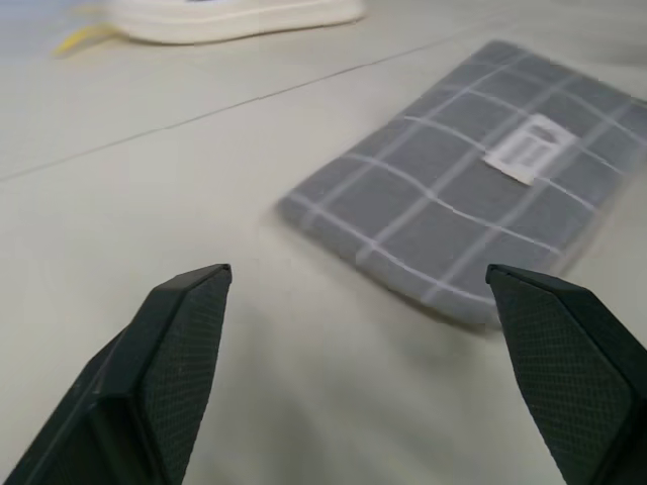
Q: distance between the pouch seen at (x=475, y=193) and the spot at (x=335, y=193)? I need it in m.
They're about 0.067 meters apart.

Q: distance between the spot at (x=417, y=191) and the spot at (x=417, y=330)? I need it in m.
They're about 0.075 meters apart.

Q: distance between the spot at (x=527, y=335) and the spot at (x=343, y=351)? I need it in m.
They're about 0.066 meters apart.

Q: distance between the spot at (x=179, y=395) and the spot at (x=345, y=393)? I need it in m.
They're about 0.068 meters apart.

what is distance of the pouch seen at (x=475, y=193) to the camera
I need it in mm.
Estimated at 190 millimeters.

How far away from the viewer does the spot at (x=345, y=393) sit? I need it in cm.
The spot at (x=345, y=393) sits about 12.6 centimeters away.

